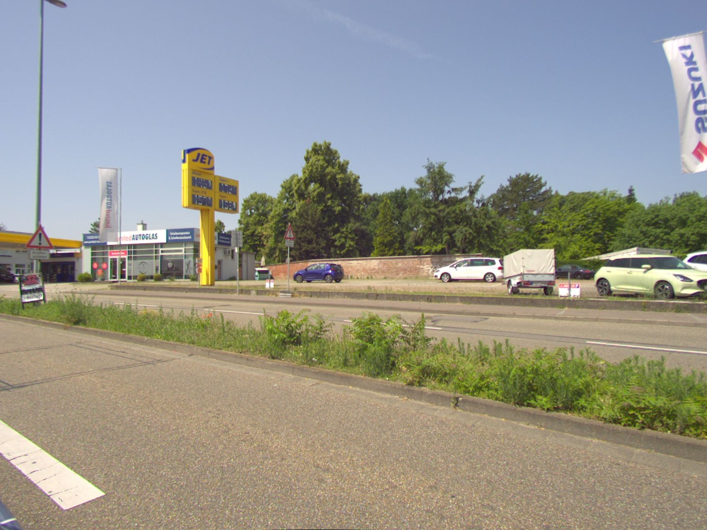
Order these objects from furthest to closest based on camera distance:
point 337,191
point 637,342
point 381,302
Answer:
point 337,191, point 381,302, point 637,342

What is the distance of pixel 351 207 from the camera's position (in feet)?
229

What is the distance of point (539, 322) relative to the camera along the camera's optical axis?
12217mm

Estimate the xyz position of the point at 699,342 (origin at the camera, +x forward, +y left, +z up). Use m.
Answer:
(8.78, -6.46, -1.41)

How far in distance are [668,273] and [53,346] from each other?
17.1 meters

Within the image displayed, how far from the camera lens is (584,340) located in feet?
29.0

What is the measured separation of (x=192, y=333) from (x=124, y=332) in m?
1.97

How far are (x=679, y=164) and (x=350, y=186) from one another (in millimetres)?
50973

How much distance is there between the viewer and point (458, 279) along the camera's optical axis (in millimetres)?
31241

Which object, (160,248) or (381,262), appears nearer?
(160,248)

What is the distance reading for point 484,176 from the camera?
40.1 m

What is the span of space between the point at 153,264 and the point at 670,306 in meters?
37.8

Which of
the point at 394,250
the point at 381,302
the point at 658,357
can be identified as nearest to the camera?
the point at 658,357

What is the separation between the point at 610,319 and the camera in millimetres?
12028

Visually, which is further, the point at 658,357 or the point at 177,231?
the point at 177,231

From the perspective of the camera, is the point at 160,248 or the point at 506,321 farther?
the point at 160,248

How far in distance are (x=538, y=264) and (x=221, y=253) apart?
3331 centimetres

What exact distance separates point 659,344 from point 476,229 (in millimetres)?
34044

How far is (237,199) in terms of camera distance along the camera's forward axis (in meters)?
27.8

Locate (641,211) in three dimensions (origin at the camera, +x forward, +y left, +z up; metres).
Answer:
(65.05, -40.21, 7.31)

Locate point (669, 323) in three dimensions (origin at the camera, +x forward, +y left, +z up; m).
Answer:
(11.44, -7.72, -1.38)

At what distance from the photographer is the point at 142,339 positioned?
8586 mm

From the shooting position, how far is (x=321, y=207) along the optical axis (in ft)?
191
